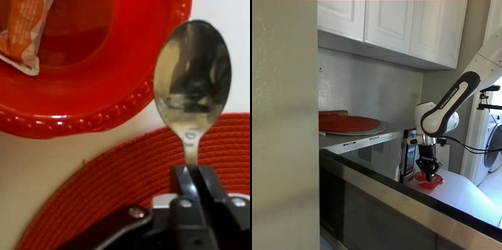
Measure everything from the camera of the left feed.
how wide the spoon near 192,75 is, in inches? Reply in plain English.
The spoon near 192,75 measures 1.5 in across.
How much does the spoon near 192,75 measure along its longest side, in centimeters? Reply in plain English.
Measured along its longest side, the spoon near 192,75 is about 5.4 cm.
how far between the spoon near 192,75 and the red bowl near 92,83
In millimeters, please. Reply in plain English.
The straight-line distance between the spoon near 192,75 and the red bowl near 92,83 is 74 mm.
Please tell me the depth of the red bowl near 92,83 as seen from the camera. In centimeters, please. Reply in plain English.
The camera is separated from the red bowl near 92,83 by 21.6 cm.
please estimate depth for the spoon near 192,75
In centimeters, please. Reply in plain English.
Along the camera's viewing axis, the spoon near 192,75 is 16.5 cm out.
